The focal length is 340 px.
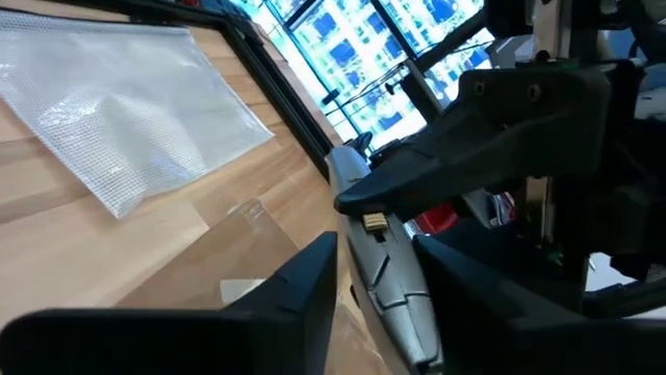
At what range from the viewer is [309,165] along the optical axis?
579 mm

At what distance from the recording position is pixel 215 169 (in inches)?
15.37

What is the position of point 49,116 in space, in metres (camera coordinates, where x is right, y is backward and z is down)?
(-0.231, -0.269, -0.060)

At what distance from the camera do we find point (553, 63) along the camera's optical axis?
113 millimetres

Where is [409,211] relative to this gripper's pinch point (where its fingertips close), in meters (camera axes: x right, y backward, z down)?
(0.014, 0.000, -0.012)

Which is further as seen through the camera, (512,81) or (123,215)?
(123,215)

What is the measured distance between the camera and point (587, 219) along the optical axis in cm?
12.8

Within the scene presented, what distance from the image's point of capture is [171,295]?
17.6cm

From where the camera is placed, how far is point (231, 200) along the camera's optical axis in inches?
15.13

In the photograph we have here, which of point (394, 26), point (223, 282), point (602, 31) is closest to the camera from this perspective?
point (602, 31)

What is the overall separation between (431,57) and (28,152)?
3.024ft

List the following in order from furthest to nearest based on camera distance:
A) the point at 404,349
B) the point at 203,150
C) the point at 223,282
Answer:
the point at 203,150, the point at 223,282, the point at 404,349

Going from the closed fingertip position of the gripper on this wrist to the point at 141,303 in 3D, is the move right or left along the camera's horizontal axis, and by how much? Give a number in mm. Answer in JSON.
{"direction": "left", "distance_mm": 105}

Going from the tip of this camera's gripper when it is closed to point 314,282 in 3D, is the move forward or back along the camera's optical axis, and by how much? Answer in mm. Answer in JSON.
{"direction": "back", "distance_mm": 39}

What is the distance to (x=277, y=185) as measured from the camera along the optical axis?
472 millimetres

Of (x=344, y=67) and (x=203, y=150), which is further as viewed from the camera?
(x=344, y=67)

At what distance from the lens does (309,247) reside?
9.2 centimetres

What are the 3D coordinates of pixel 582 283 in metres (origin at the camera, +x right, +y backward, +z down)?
(0.099, -0.133, 0.037)

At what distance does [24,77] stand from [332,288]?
327 mm

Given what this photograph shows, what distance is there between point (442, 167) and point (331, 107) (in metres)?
3.32

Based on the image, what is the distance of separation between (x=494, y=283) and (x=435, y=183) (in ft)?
0.15

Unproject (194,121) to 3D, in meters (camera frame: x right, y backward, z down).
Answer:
(-0.170, -0.403, -0.083)

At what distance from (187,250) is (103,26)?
0.32 metres

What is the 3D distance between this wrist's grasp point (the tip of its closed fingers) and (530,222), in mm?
83

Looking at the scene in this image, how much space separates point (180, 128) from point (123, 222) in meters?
0.14

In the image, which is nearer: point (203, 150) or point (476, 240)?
point (476, 240)

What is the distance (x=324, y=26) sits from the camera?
3121mm
